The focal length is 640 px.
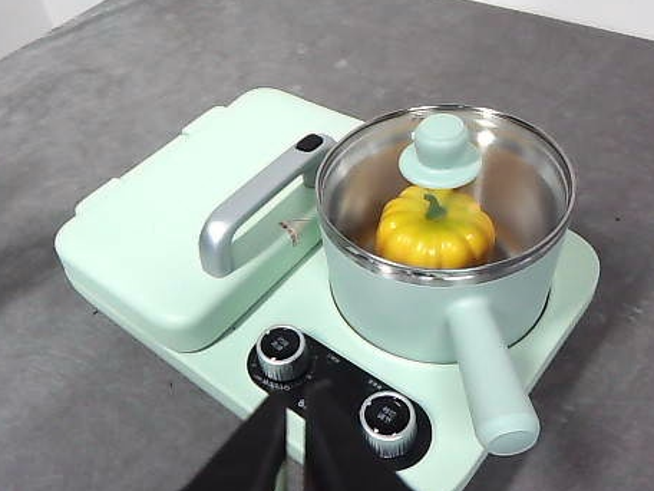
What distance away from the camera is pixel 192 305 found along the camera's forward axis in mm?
434

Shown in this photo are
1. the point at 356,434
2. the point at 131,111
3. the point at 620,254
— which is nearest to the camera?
the point at 356,434

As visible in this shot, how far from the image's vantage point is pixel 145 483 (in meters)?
0.442

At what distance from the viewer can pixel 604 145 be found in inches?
25.16

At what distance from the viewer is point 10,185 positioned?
2.242 feet

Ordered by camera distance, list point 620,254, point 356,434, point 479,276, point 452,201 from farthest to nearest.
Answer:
point 620,254, point 452,201, point 479,276, point 356,434

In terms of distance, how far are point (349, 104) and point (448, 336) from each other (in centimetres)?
39.7

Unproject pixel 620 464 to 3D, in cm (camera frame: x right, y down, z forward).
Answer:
(18.8, 14.1, 42.5)

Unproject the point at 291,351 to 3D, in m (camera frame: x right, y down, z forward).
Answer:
(-0.023, 0.069, 0.418)

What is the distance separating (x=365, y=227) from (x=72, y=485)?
0.275 meters

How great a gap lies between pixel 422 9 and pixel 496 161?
1.610 ft

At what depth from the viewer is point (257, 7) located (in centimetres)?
91.1

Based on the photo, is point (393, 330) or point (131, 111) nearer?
point (393, 330)

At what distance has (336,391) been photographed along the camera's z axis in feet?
1.356

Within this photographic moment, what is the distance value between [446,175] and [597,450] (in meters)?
0.210

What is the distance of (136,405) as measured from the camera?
0.484m

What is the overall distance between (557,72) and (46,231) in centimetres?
56.5

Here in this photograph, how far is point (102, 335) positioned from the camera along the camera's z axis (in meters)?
0.533

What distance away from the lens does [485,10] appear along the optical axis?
838 millimetres

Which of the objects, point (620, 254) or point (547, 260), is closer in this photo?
point (547, 260)

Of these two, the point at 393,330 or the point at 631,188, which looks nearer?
the point at 393,330

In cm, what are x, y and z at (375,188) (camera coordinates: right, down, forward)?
(3.4, -4.0, 46.4)

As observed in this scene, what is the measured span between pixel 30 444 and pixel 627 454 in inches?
16.36
